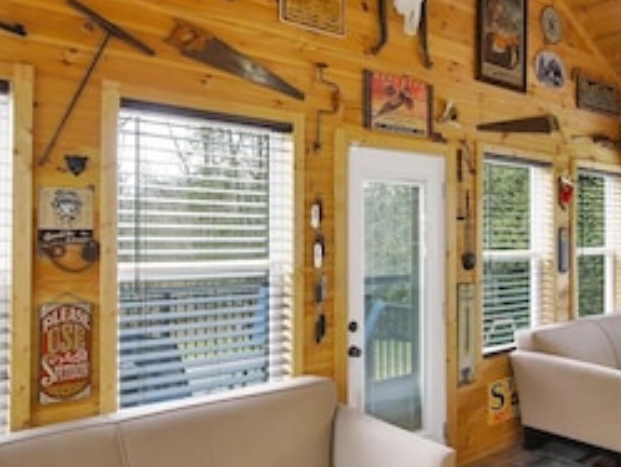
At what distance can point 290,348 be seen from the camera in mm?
3130

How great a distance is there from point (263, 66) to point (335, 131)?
517 millimetres

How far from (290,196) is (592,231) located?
3144 mm

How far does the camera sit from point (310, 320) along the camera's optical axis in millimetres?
3182

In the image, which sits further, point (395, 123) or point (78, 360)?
point (395, 123)

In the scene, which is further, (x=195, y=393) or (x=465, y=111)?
(x=465, y=111)

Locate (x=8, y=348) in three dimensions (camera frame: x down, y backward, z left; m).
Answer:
(0.44, -2.47, 1.11)

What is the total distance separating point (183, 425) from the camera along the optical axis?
2424mm

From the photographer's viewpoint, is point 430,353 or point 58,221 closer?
point 58,221

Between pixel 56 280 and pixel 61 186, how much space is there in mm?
377

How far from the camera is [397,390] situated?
363cm

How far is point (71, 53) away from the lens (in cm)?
259

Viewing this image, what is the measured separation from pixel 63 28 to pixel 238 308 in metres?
1.43

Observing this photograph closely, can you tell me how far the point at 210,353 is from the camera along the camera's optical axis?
297 centimetres

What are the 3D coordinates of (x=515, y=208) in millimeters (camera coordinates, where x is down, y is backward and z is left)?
(-189, -4384, -1590)

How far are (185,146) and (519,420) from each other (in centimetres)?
303

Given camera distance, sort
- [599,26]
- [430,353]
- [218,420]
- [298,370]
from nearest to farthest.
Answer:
[218,420] < [298,370] < [430,353] < [599,26]

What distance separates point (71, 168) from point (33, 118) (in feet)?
0.74

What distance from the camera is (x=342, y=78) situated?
3342 millimetres

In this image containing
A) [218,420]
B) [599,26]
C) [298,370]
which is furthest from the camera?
[599,26]

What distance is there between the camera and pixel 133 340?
2772mm

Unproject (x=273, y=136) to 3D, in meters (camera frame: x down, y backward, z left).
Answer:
(-0.50, -3.13, 0.16)

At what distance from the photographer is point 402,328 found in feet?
12.0
